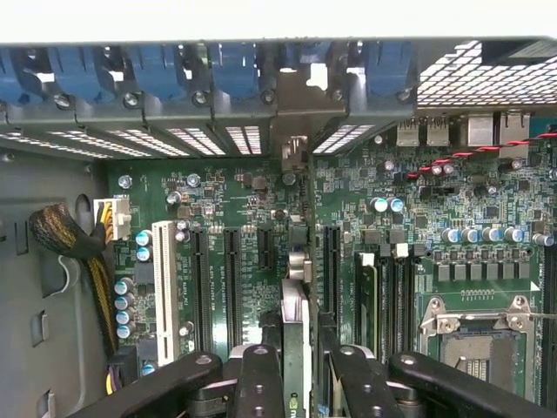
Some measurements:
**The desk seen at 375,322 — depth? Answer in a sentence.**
This image doesn't seem to have a desk in it.

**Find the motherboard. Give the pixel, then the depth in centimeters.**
409,218, 21.5 cm

